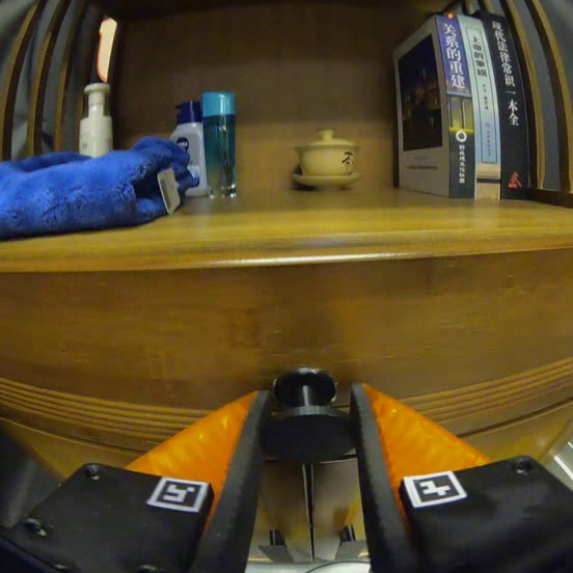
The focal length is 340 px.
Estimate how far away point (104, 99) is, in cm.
33.6
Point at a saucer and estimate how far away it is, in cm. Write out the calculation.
Position in the image: (324, 182)
Opposite edges: (295, 181), (357, 180)
Size in pixels = √((357 - 295)² + (181 - 180)²) = 62 px
Physical size ≈ 7.8 cm
Depth = focal length × physical size / size in pixels = 340 × 7.8 / 62 = 42.8 cm
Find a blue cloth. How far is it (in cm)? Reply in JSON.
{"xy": [56, 192], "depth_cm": 16.5}
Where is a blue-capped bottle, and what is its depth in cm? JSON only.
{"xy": [218, 102], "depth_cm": 34.7}
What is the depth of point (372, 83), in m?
0.456
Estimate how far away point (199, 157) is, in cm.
38.0
